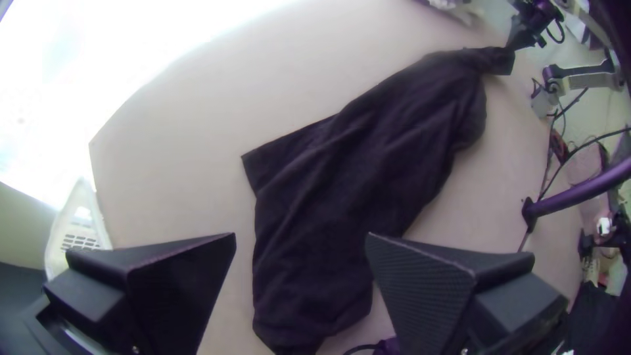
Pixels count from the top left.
Operator: Which one's further back, pixel (334,341) or pixel (447,202)?
Robot: pixel (447,202)
Operator: Now find how far the dark cloth seen at (342,178) is from pixel (447,202). Give it in centimetres. Leave out the unit.
Robot: 16.6
Operator: Distance of pixel (197,283) relative to pixel (169,336)? Give it in centimetres. Leave out the unit.
Robot: 2.4
Operator: Given the dark cloth seen at (342,178) and pixel (417,6), return the one farther from the camera.
Robot: pixel (417,6)
